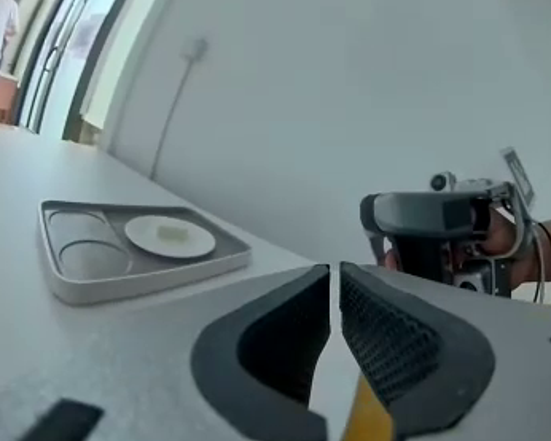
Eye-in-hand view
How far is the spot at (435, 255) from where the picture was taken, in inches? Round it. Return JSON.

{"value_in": 6}

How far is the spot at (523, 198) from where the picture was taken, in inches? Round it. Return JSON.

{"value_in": 6}

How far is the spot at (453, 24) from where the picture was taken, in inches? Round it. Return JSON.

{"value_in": 17}

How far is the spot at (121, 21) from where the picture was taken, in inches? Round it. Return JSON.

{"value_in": 54}

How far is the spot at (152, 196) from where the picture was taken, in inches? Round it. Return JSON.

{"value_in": 26}

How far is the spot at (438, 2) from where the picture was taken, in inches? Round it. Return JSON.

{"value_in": 17}

